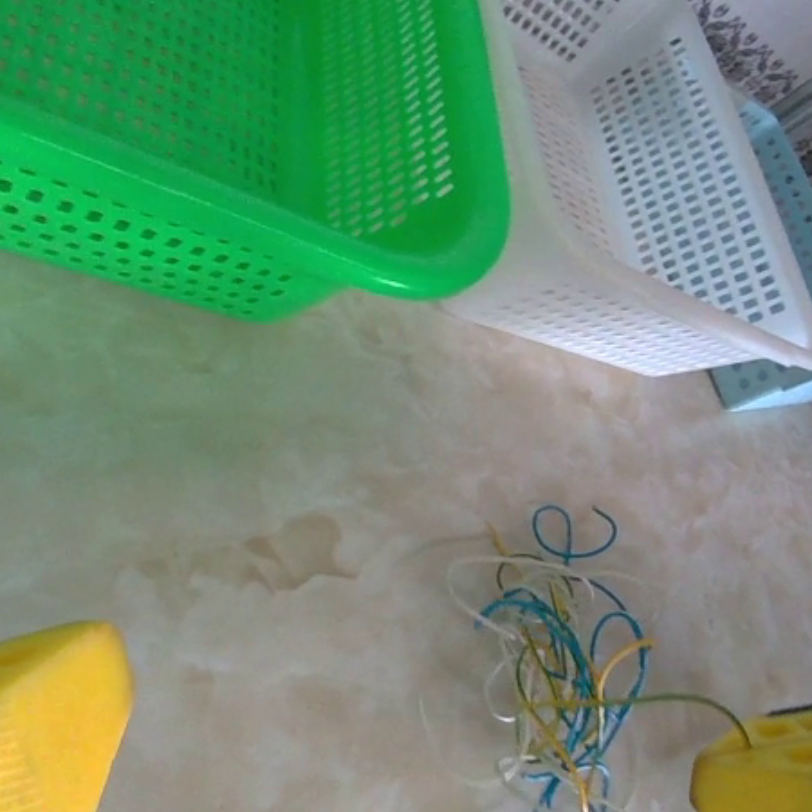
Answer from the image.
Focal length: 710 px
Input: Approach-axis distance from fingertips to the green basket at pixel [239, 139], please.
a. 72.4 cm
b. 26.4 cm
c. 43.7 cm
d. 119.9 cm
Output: b.
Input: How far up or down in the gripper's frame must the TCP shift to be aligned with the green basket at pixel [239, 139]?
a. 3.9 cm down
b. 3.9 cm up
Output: b.
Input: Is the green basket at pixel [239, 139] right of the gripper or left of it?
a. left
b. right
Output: a.
